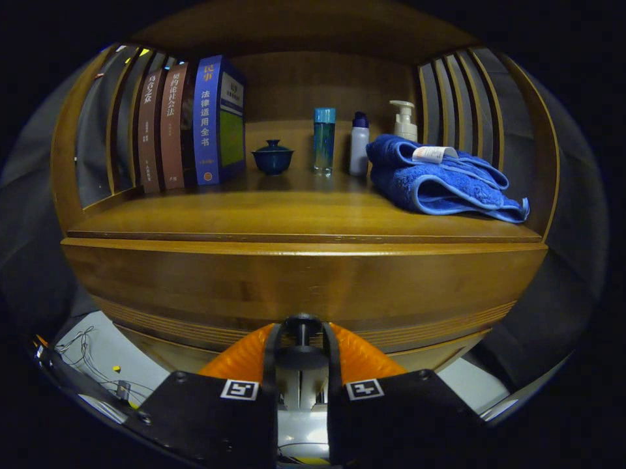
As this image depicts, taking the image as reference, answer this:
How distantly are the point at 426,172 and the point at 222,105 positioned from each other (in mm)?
295

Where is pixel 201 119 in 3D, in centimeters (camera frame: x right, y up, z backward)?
(-15.4, 19.1, -23.0)

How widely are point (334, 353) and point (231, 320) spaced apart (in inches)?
3.10

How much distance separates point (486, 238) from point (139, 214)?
0.303 metres

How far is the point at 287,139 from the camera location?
0.398 metres

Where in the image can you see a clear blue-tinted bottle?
(323,140)

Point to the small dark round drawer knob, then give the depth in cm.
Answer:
(301,324), 12.6 cm

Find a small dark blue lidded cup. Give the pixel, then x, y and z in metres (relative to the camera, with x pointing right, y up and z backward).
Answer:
[272,156], at (-0.062, 0.140, -0.306)

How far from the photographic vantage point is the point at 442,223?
144mm

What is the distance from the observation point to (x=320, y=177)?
1.013 ft

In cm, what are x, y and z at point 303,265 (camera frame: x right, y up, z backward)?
(-0.5, -1.9, -11.2)

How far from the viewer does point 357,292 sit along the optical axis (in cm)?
12.1

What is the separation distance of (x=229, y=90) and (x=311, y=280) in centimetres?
36.0

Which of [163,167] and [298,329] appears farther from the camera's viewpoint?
[163,167]

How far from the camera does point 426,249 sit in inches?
4.56

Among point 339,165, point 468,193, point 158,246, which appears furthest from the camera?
point 339,165

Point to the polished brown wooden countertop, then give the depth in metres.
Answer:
(273, 218), 0.143 metres

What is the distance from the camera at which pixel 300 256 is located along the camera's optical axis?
4.31 inches

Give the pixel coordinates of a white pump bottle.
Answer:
(403, 120)

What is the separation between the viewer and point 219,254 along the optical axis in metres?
0.107

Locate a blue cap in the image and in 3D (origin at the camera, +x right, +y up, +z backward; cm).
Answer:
(360, 121), at (8.5, 22.6, -31.6)

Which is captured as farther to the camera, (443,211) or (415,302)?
(443,211)

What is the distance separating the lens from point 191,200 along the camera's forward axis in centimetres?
19.4
